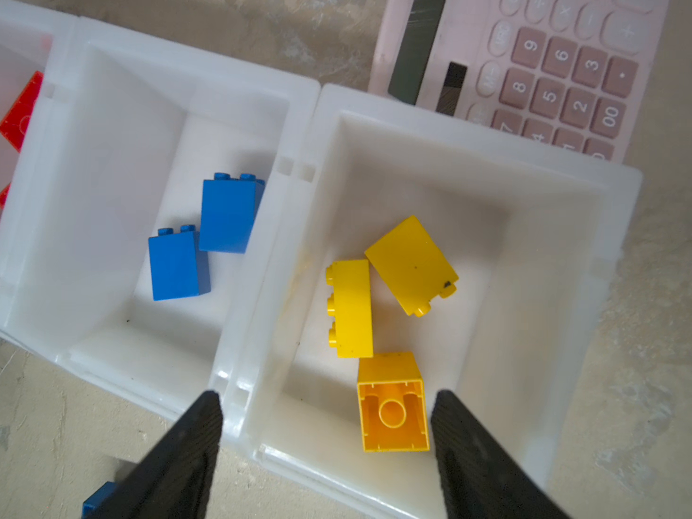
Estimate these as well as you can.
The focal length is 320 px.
In image space from the wrist cam, does the gripper go up or down toward the end white plastic bin seen at (575, 208)?
=> up
From the camera, how far is the end white plastic bin seen at (575, 208) in centimetres?
=> approx. 12.6 cm
Am I to the right of the end white plastic bin seen at (575, 208), meaning I should slide left?
=> no
